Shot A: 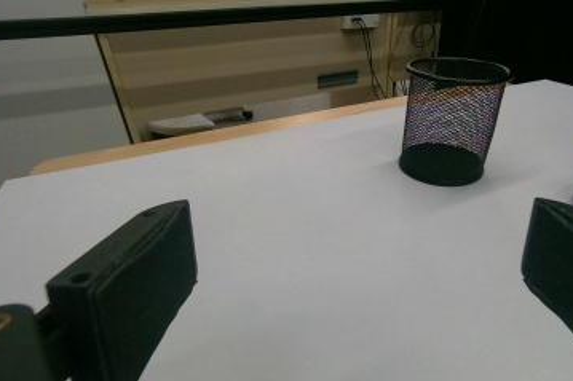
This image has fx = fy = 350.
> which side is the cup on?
right
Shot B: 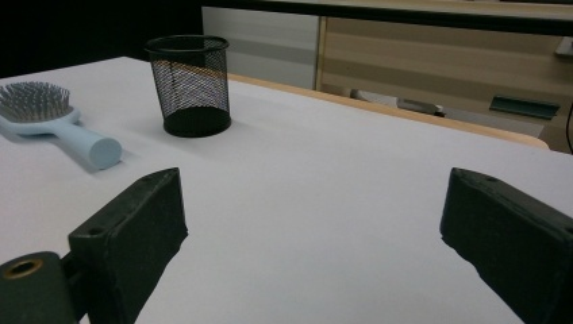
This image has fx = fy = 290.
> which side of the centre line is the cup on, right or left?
left
